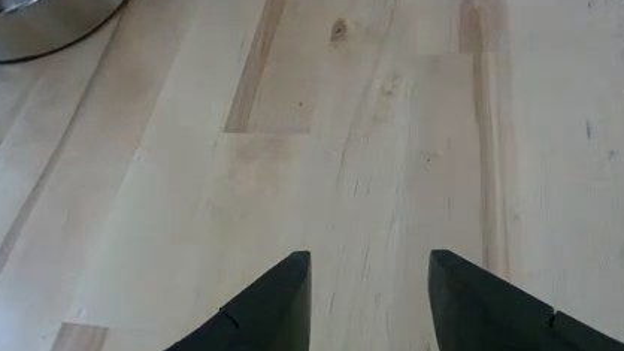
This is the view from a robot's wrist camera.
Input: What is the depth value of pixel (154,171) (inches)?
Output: 9 inches.
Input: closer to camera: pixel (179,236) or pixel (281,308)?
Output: Pixel (281,308).
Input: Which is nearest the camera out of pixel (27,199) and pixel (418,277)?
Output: Pixel (418,277).
